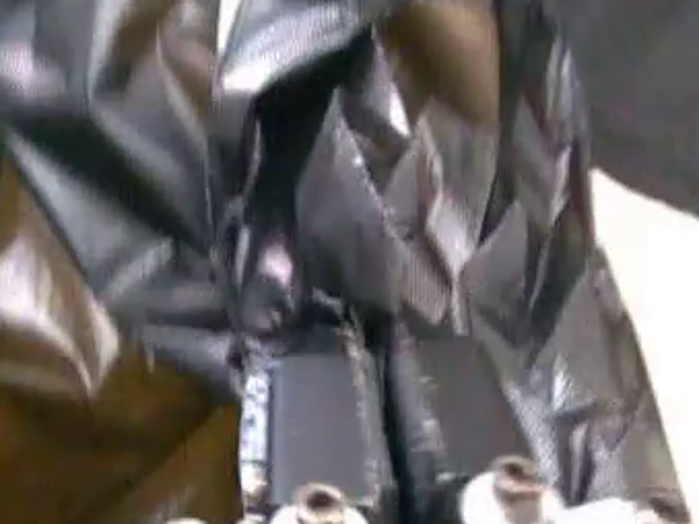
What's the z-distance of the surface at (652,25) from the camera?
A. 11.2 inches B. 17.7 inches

A

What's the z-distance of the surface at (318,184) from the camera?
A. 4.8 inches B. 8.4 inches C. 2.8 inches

A

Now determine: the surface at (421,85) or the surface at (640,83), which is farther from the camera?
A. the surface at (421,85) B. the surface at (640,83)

B

